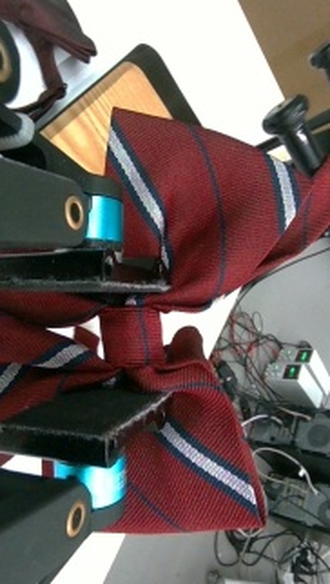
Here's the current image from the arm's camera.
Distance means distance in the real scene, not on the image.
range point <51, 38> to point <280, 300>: 64.9 inches.
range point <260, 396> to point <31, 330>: 60.1 inches.
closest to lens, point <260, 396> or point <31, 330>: Point <31, 330>.
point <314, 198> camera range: 4.0 inches.
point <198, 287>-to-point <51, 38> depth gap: 6.2 inches.
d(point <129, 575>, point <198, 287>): 48.7 inches.
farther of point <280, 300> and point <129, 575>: Point <280, 300>.
